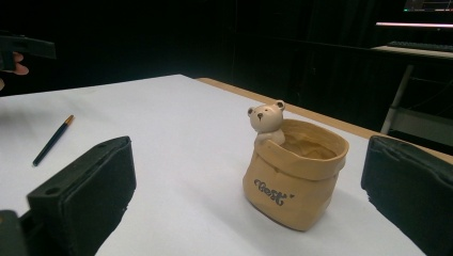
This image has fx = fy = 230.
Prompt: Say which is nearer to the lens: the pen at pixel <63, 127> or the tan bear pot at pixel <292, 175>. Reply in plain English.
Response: Of the tan bear pot at pixel <292, 175> and the pen at pixel <63, 127>, the one nearer the lens is the tan bear pot.

